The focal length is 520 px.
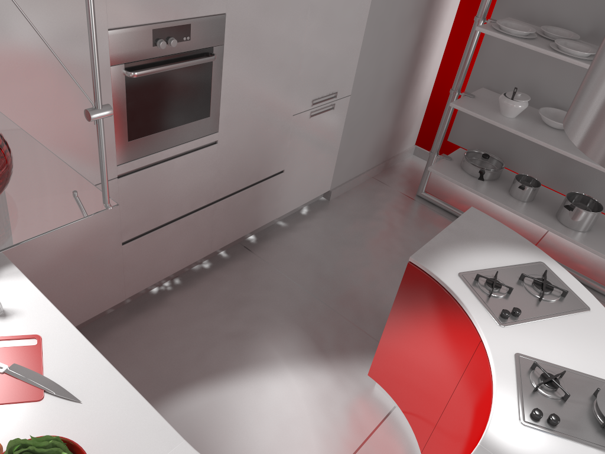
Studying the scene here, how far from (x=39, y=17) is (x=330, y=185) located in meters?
2.51

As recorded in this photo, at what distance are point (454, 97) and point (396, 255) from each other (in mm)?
1220

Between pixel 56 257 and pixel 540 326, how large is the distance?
2.02 meters

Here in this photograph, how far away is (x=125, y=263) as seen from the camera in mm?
2664

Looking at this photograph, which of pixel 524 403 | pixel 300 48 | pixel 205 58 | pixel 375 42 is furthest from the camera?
pixel 375 42

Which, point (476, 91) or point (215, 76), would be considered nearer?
point (215, 76)

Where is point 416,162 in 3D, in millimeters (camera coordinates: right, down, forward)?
(1047, -592, 4797)

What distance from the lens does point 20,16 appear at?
1709mm

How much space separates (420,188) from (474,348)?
2.46 meters

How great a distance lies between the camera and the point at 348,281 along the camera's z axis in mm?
3338

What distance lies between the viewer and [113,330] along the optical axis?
9.01 ft

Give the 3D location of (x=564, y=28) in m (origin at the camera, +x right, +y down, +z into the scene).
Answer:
(1.73, -1.31, 3.47)

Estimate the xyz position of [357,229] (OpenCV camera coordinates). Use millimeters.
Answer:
(402, 15, 3813)

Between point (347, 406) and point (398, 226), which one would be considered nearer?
point (347, 406)

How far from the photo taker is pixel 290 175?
3.46 m

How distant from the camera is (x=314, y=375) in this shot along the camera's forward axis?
2.71 metres

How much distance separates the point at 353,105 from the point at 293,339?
5.56 ft

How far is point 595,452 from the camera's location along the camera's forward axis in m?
1.56

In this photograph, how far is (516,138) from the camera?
3.94m

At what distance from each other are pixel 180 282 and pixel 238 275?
1.17ft

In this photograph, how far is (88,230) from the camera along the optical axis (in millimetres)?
2371

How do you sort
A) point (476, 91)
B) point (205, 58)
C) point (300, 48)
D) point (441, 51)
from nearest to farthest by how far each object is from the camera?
1. point (205, 58)
2. point (300, 48)
3. point (476, 91)
4. point (441, 51)

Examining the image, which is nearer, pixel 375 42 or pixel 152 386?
pixel 152 386
